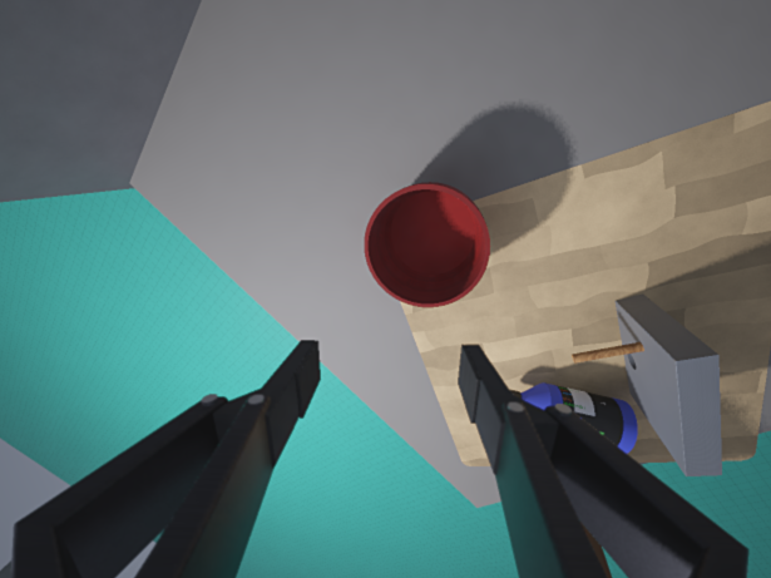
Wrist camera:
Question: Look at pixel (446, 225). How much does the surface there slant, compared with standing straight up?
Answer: 90°

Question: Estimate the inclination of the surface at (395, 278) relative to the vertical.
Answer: 5°

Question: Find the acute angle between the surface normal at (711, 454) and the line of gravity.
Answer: 0°

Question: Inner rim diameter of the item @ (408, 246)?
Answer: 5 inches

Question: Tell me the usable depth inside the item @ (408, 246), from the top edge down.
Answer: 3 inches

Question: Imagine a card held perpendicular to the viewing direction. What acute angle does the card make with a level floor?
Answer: 28°

